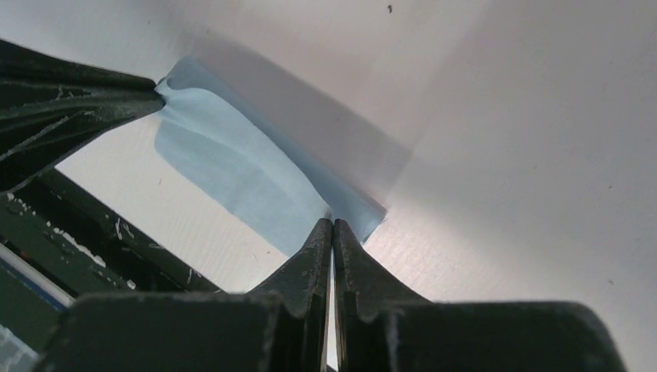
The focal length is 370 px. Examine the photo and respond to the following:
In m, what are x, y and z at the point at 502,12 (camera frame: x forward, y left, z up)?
(0.153, -0.075, 0.074)

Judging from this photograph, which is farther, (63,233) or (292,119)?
(63,233)

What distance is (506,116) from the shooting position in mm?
163

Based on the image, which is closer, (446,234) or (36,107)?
(36,107)

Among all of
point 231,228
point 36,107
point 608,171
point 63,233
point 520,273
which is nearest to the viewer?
point 36,107

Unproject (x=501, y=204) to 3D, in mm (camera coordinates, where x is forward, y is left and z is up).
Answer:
(173, -83, -9)

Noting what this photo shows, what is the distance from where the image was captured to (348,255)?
10.1cm

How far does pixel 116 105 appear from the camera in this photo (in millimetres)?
162

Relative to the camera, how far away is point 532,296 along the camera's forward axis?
17.9 centimetres

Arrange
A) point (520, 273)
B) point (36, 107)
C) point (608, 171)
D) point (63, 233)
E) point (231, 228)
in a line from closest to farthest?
point (36, 107), point (608, 171), point (520, 273), point (231, 228), point (63, 233)

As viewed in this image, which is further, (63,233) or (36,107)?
(63,233)

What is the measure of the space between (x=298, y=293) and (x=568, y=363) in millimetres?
54

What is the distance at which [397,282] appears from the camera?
85 mm

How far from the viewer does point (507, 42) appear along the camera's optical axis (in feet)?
0.509

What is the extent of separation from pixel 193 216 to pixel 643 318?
0.243 m

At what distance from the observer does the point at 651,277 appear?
161 mm

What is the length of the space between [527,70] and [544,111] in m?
0.019

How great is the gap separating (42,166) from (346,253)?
0.494 ft

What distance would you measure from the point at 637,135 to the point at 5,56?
24.6cm

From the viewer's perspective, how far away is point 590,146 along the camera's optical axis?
156 millimetres

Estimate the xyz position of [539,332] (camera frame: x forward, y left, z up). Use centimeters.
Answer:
(3.1, -1.8, -1.3)

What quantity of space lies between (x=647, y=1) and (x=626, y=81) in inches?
1.19

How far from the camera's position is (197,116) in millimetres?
203
